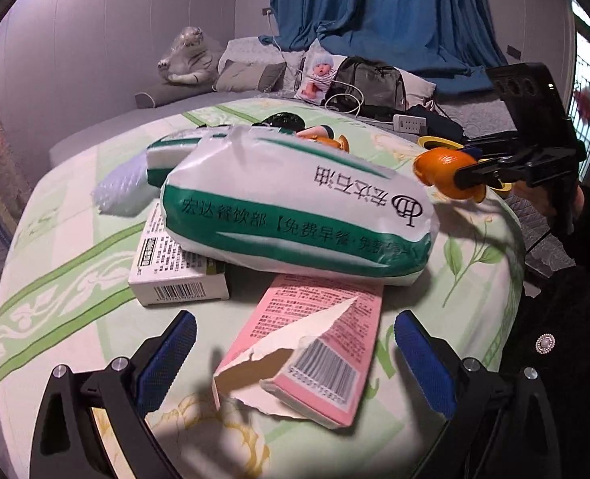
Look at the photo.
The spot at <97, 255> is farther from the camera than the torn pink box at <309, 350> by 9.0 cm.
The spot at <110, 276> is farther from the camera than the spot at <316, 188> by 3.5 cm.
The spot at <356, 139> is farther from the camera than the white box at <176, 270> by 24.1 cm.
